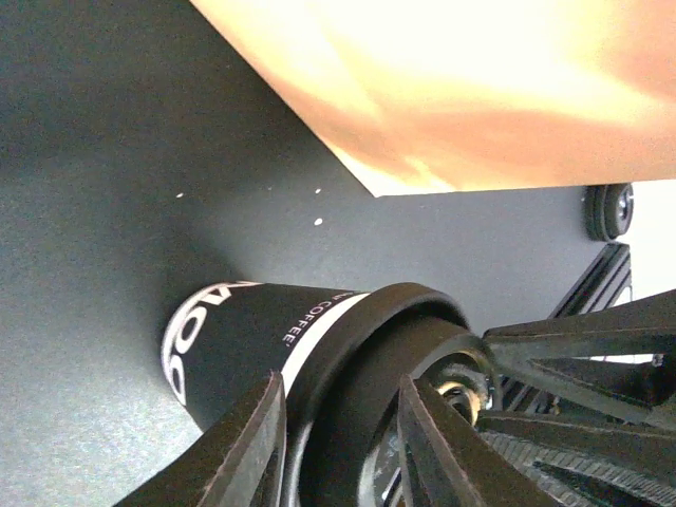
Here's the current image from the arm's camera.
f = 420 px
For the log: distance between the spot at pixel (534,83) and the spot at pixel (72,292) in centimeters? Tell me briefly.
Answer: It comes to 18.5 cm.
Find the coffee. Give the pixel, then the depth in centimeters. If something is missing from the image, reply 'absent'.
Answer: (237,338), 13.6 cm
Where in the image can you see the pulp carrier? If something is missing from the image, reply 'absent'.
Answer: absent
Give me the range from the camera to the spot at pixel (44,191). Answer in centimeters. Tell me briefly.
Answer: The camera is 15.2 cm from the spot at pixel (44,191).
